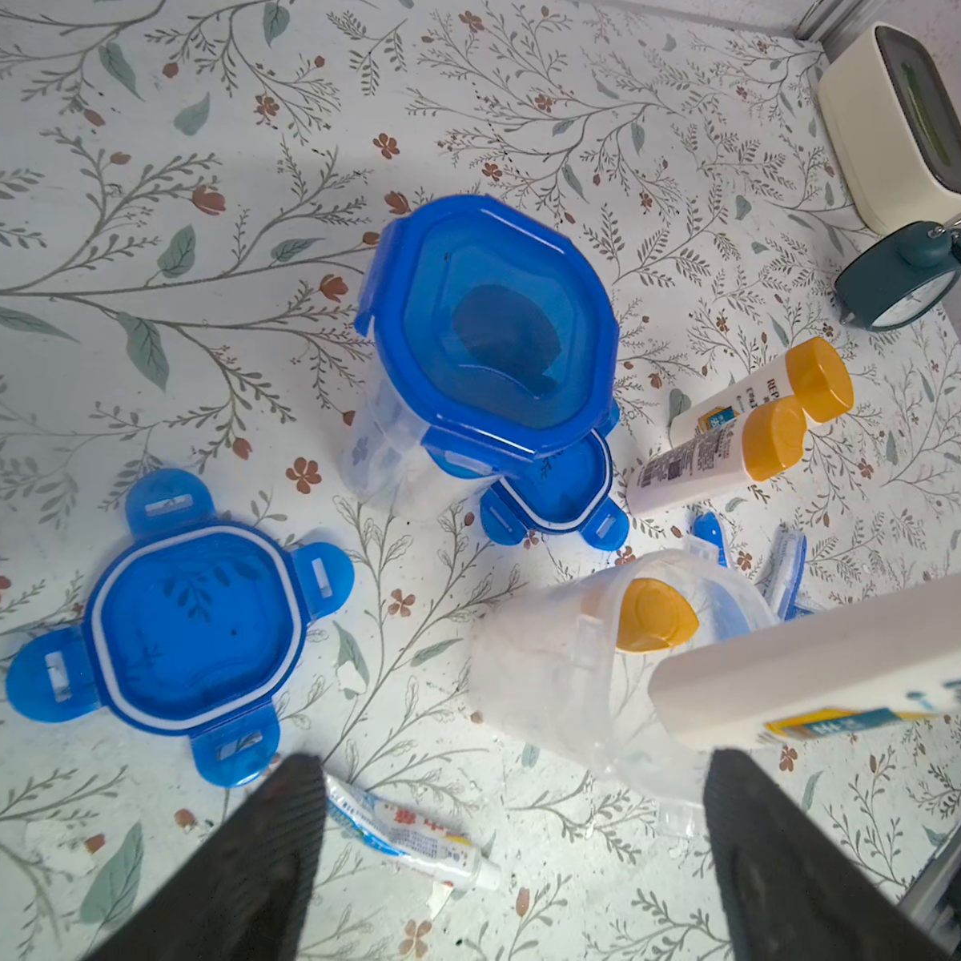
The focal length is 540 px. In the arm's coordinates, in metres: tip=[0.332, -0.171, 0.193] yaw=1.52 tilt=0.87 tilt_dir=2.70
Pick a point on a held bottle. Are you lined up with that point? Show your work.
Held bottle: pixel (880, 641)
Where the gripper would land if lowered straight down: (372, 706)
Offset right in the picture ≈ 0.075 m
Offset up in the picture ≈ 0.022 m
Picture right, in the arm's axes = (cos(yaw), sin(yaw)) = (cos(1.52), sin(1.52)) = (0.051, 0.999)
Picture up, in the arm's axes = (-sin(yaw), cos(yaw)) = (-0.999, 0.051)
Move = offset right × picture right + offset up × picture up = 0.075 × (0.051, 0.999) + 0.022 × (-0.999, 0.051) = (-0.018, 0.076) m
Target = tip + move = (0.332, -0.171) + (-0.018, 0.076) = (0.314, -0.095) m
Distance to move = √((-0.018)² + 0.076²) = 0.078 m
Lined up (within 0.02 m)? 0.078 ≥ 0.02, so no
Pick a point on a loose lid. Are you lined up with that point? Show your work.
Loose lid: pixel (190, 616)
Where the gripper would land if lowered straight down: (372, 706)
Offset right in the picture ≈ -0.081 m
Offset up in the picture ≈ 0.038 m
Picture right, in the arm's axes = (cos(yaw), sin(yaw)) = (cos(1.52), sin(1.52)) = (0.051, 0.999)
Picture up, in the arm's axes = (-sin(yaw), cos(yaw)) = (-0.999, 0.051)
Move = offset right × picture right + offset up × picture up = -0.081 × (0.051, 0.999) + 0.038 × (-0.999, 0.051) = (-0.042, -0.079) m
Target = tip + move = (0.332, -0.171) + (-0.042, -0.079) = (0.290, -0.250) m
Distance to move = √((-0.042)² + (-0.079)²) = 0.089 m
Lined up (within 0.02 m)? 0.089 ≥ 0.02, so no
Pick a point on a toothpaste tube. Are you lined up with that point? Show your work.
Toothpaste tube: pixel (404, 833)
Where the gripper would land if lowered straight down: (372, 706)
Offset right in the picture ≈ 0.018 m
Offset up in the picture ≈ -0.051 m
Picture right, in the arm's axes = (cos(yaw), sin(yaw)) = (cos(1.52), sin(1.52)) = (0.051, 0.999)
Picture up, in the arm's axes = (-sin(yaw), cos(yaw)) = (-0.999, 0.051)
Move = offset right × picture right + offset up × picture up = 0.018 × (0.051, 0.999) + (-0.051) × (-0.999, 0.051) = (0.052, 0.015) m
Target = tip + move = (0.332, -0.171) + (0.052, 0.015) = (0.384, -0.156) m
Distance to move = √(0.052² + 0.015²) = 0.054 m
Lined up (within 0.02 m)? 0.054 ≥ 0.02, so no
